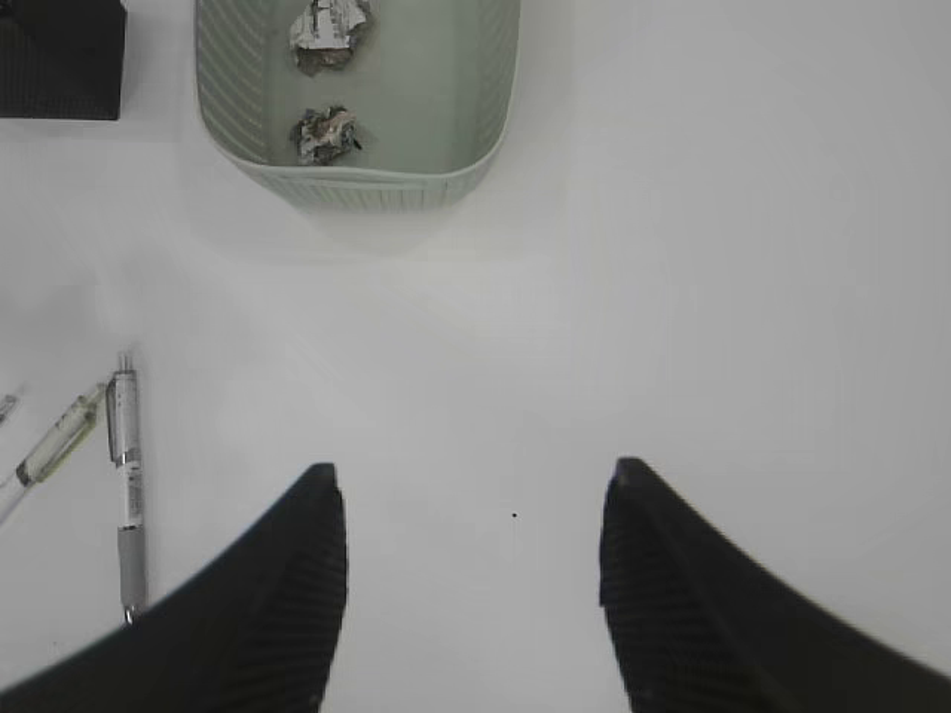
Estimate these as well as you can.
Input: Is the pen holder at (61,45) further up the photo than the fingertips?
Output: Yes.
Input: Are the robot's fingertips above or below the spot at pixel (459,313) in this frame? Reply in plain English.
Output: The robot's fingertips appear below the spot at pixel (459,313) in the frame.
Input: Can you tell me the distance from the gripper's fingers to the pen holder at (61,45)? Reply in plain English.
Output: Distance from the fingertips to the pen holder at (61,45): 369 mm.
